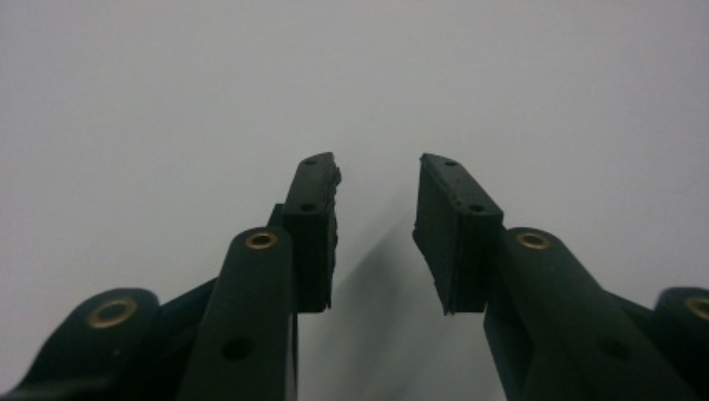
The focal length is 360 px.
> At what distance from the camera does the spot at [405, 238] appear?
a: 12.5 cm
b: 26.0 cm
a
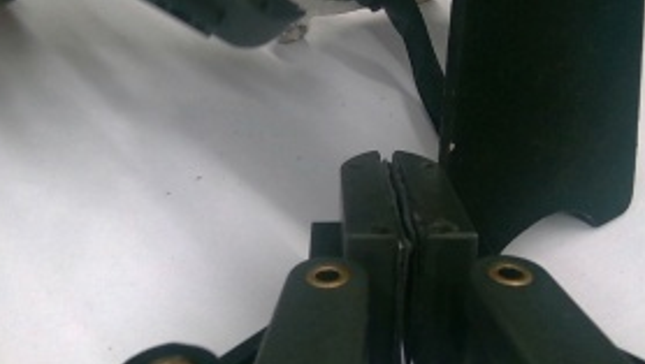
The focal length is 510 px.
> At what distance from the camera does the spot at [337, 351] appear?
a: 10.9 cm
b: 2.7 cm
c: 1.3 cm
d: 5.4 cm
d
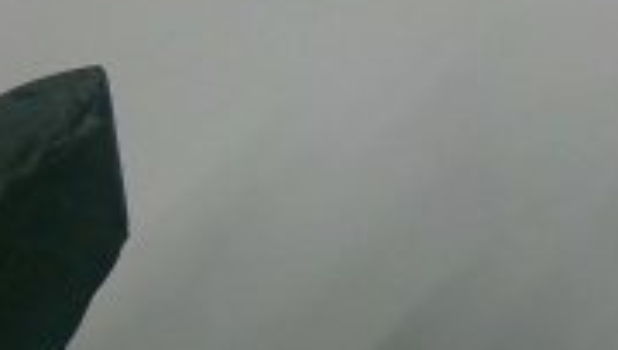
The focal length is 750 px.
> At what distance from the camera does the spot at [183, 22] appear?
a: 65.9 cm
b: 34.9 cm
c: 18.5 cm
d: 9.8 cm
c
